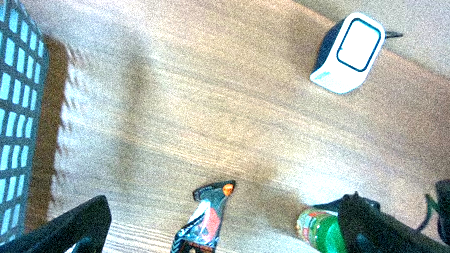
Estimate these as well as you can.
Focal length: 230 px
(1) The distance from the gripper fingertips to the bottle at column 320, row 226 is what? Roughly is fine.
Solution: About 13 inches
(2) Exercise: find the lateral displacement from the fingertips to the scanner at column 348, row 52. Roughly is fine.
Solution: 9 inches right
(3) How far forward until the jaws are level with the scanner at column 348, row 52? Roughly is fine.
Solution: About 14 inches
